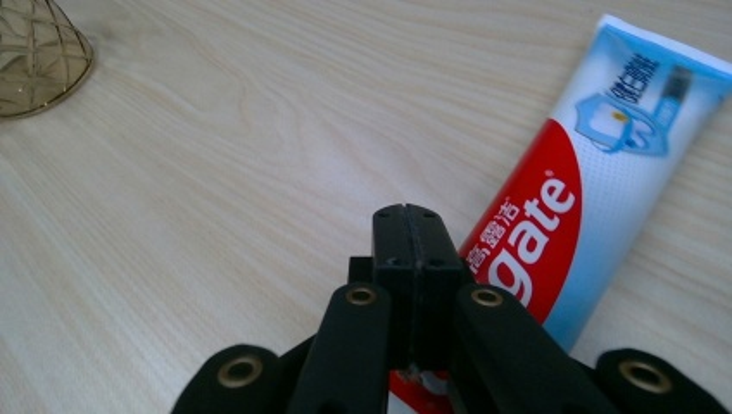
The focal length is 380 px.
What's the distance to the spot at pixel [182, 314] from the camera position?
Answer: about 141 millimeters
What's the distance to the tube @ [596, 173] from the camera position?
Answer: about 122 millimeters
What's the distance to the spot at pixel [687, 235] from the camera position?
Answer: about 129 millimeters
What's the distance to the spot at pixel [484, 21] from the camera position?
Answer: about 199 millimeters
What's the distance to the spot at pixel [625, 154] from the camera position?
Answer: about 124 millimeters
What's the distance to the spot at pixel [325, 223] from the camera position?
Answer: about 152 millimeters
